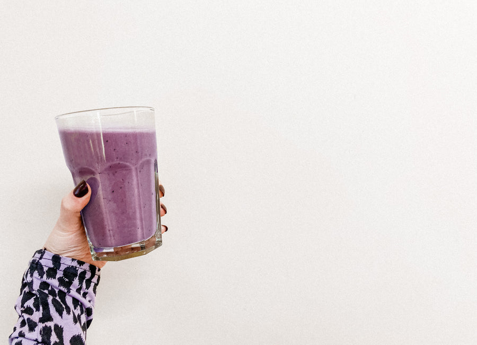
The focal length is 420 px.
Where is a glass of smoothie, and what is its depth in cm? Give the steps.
Location: (115, 178)
Endpoints: (103, 109), (130, 256)
Span in pixels = √((130 − 103)² + (256 − 109)²) = 149 px
True span ≈ 14.0 cm
Distance from the camera = focal length × true span ÷ span in pixels = 420 × 14.0 ÷ 149 = 39.5 cm
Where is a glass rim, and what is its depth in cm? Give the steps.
Location: (102, 110)
Endpoints: (54, 117), (152, 107)
Span in pixels = √((152 − 54)² + (117 − 107)²) = 99 px
True span ≈ 8.9 cm
Distance from the camera = focal length × true span ÷ span in pixels = 420 × 8.9 ÷ 99 = 37.8 cm
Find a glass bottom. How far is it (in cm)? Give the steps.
Location: (126, 249)
Endpoints: (93, 257), (161, 242)
Span in pixels = √((161 − 93)² + (257 − 242)²) = 70 px
True span ≈ 6.9 cm
Distance from the camera = focal length × true span ÷ span in pixels = 420 × 6.9 ÷ 70 = 41.4 cm
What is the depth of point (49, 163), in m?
0.511
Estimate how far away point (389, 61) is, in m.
0.513
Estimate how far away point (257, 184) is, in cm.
53.2
